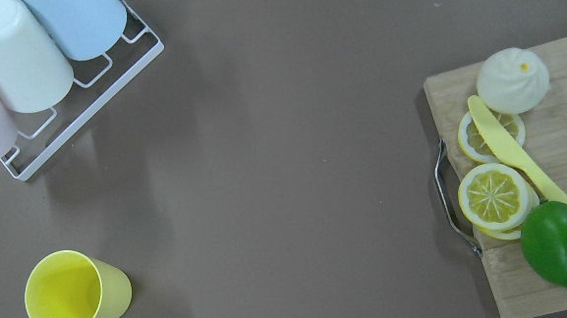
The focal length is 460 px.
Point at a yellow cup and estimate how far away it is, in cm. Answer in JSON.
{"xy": [77, 292], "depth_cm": 46.7}
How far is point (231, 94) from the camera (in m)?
0.500
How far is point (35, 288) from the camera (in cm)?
41.0
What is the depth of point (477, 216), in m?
0.399
